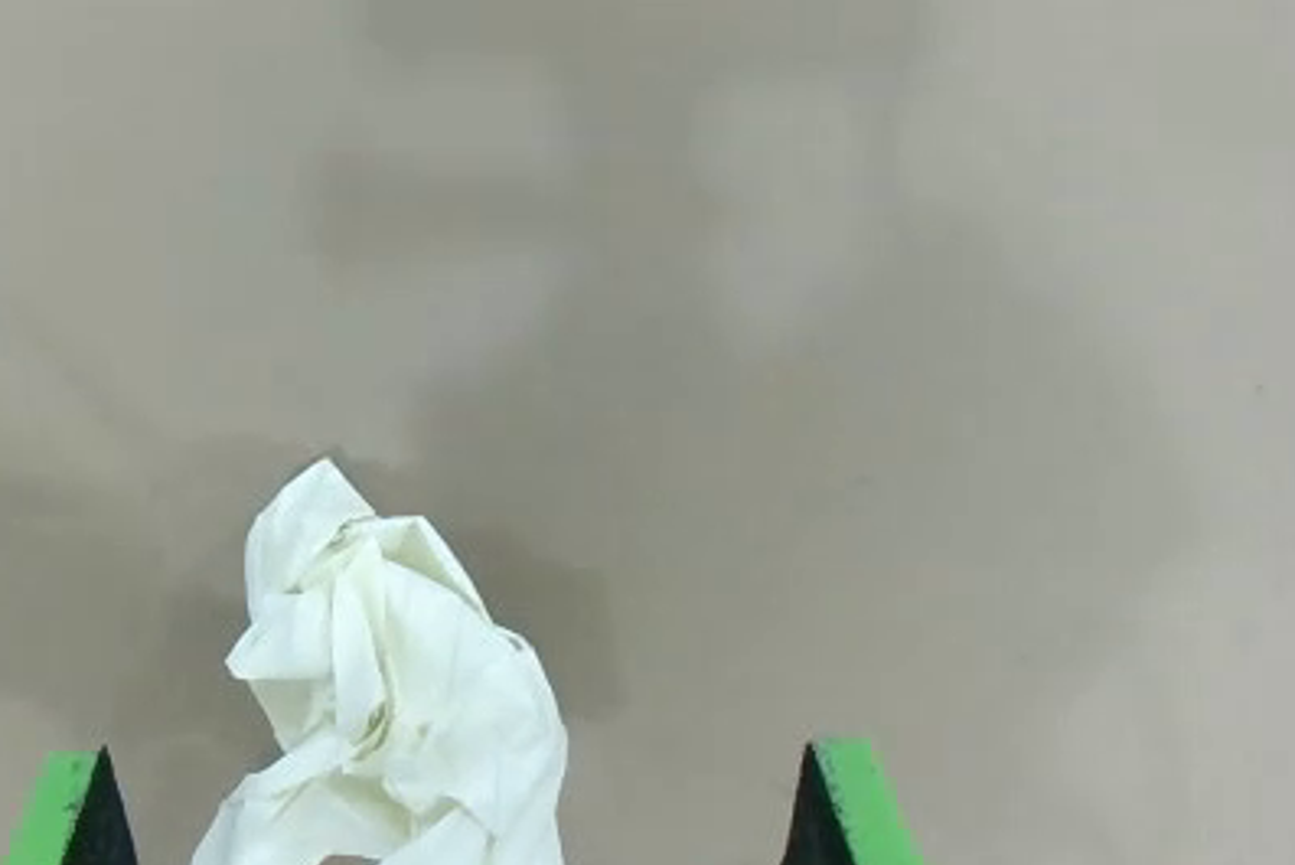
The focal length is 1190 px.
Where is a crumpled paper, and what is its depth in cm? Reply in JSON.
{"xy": [389, 739], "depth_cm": 14.3}
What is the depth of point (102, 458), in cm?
17.5
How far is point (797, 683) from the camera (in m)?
0.173
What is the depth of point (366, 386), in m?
0.170
